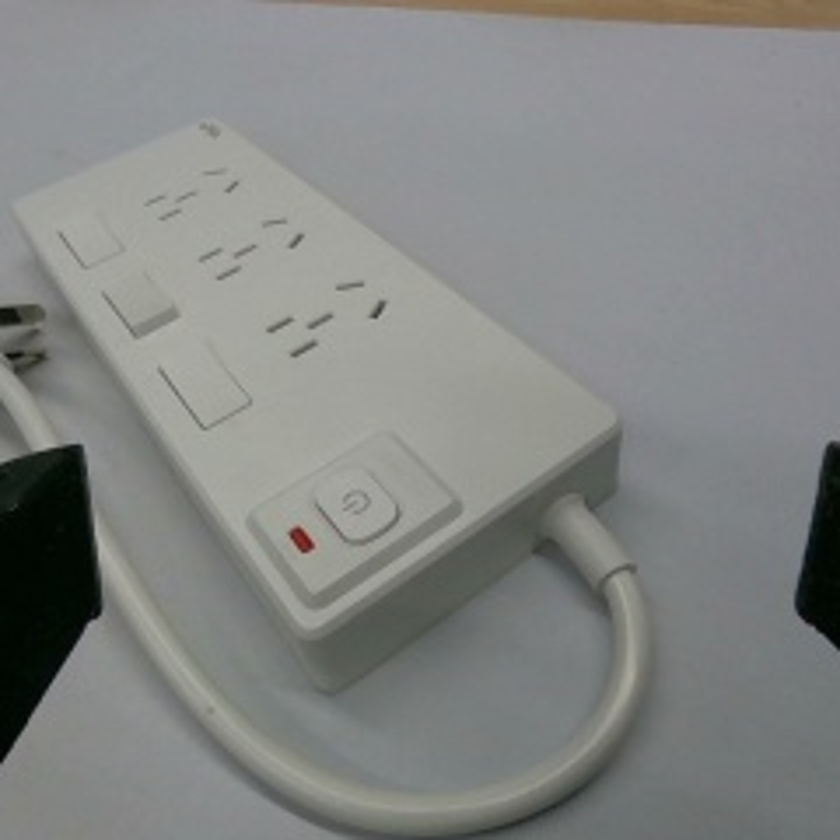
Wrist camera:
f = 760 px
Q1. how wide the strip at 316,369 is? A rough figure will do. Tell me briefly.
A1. Somewhere near 84 mm.

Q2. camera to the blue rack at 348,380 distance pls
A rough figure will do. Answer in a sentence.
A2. I can't tell, because I don't see any blue rack.

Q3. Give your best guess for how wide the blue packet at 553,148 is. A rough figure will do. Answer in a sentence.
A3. I can't answer that: there isn't a blue packet in the photo.

